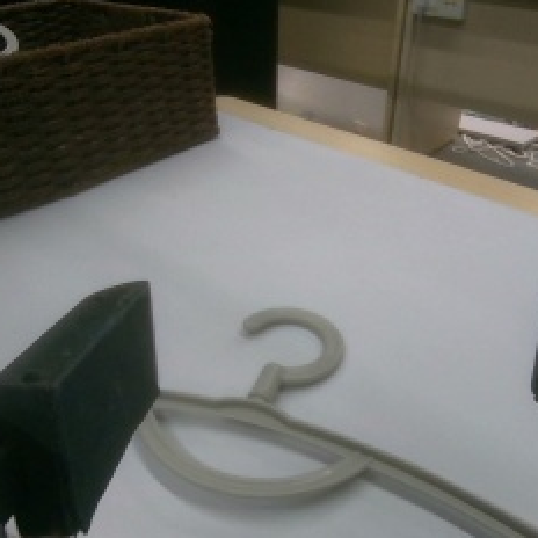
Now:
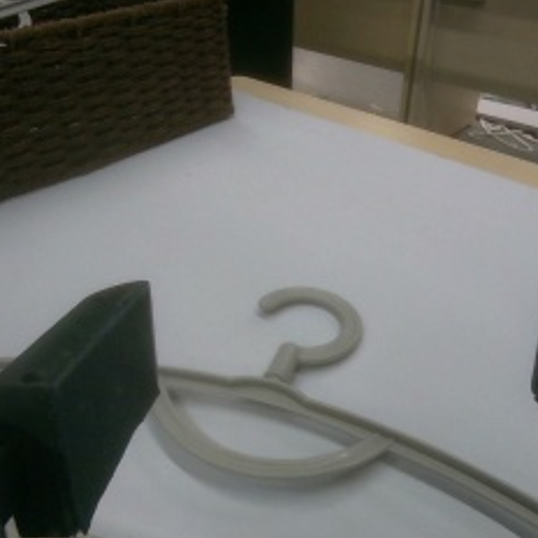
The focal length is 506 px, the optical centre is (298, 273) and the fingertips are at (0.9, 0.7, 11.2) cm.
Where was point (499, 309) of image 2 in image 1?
[481, 329]
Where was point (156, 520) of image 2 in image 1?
out of view
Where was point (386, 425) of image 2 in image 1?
[367, 444]
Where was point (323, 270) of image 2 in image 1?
[306, 290]
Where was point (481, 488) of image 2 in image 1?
[459, 504]
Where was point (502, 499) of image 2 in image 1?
[479, 515]
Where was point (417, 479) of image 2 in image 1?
[397, 495]
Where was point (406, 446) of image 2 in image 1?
[386, 464]
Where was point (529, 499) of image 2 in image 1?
[505, 514]
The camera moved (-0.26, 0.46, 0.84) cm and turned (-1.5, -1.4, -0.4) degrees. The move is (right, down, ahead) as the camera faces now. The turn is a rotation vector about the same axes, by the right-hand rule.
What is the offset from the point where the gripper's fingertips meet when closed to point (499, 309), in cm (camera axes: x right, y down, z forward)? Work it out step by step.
Same point in image 1: (481, 329)
Lens distortion: small
With the camera's turn undone = (481, 329) rotated by (1.5, 1.4, 0.4) degrees = (494, 317)
Parallax in y = 317 − 309 = 8 px, too small to triangulate
Estimated depth ≈ 30.7 cm
Right of the camera = (x − centre x) × depth / focal length = (499 − 298) × 30.7 / 506 = 12.2 cm
Down from the camera = (y − centre y) × depth / focal length = (309 − 273) × 30.7 / 506 = 2.2 cm
From the fingertips = (right, down, depth) − fingertips = (12.2, 2.2, 30.7) − (0.9, 0.7, 11.2) = (11.3, 1.5, 19.5) cm
Would the fingertips close on that exact spot? no
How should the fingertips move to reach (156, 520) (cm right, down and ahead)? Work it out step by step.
Same point in image 1: out of view, so can't triangulate
Estimated depth ≈ 20.3 cm
Right of the camera = (x − centre x) × depth / focal length = (156 − 298) × 20.3 / 506 = -5.7 cm
Down from the camera = (y − centre y) × depth / focal length = (520 − 273) × 20.3 / 506 = 9.9 cm
From the fingertips = (right, down, depth) − fingertips = (-5.7, 9.9, 20.3) − (0.9, 0.7, 11.2) = (-6.6, 9.2, 9.1) cm
Would the fingertips close on that exact spot? no
